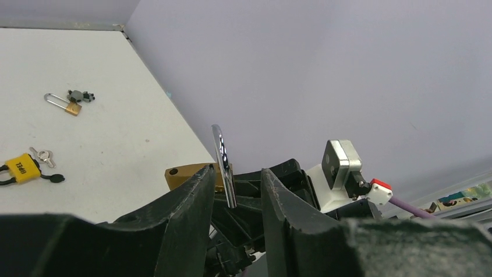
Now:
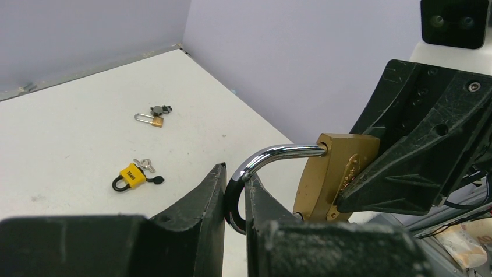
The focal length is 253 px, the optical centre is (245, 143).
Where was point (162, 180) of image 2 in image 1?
[61, 179]
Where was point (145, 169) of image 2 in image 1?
[42, 162]
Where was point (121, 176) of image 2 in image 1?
[6, 166]
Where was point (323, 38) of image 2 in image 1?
[266, 76]
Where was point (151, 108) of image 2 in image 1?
[69, 92]
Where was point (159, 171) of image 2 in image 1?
[60, 167]
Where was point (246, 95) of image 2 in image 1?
[181, 103]
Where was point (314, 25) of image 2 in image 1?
[262, 62]
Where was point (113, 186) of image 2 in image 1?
out of view
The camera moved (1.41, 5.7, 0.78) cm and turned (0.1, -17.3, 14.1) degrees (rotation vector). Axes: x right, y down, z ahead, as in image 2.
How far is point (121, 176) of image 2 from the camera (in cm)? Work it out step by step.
Match in image 1: (6, 166)
Lens distortion: small
With the camera's turn undone = (6, 166) rotated by (-0.1, 17.3, -14.1) degrees = (130, 201)
Disparity in y = 201 − 176 = 25 px
Pixels from centre = 201 − 143 = 58 px
Depth = (focal length × move down − pixels from centre × move ahead) ÷ disparity = (253 × 5.7 − 58 × 0.78) ÷ 25 = (1442.1 − 45.24) ÷ 25 = 1396.86 ÷ 25 = 55.9 cm
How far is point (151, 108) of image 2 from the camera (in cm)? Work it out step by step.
Match in image 1: (69, 92)
Lens distortion: small
With the camera's turn undone = (69, 92) rotated by (-0.1, 17.3, -14.1) degrees = (159, 129)
Disparity in y = 129 − 108 = 21 px
Pixels from centre = 129 − 143 = -14 px
Depth = (focal length × move down − pixels from centre × move ahead) ÷ disparity = (253 × 5.7 − (-14) × 0.78) ÷ 21 = (1442.1 − (-10.92)) ÷ 21 = 1453.02 ÷ 21 = 69.2 cm
